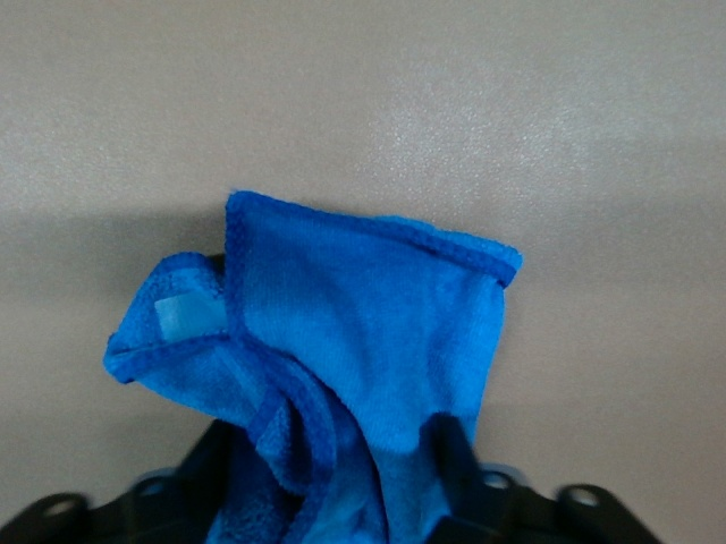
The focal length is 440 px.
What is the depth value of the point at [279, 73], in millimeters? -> I'd say 134mm.
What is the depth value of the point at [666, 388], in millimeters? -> I'd say 153mm.
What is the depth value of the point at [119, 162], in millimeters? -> I'd say 138mm.
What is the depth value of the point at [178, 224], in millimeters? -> I'd say 141mm.
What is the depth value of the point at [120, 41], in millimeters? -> I'd say 132mm.
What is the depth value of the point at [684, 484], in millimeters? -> I'd say 159mm.
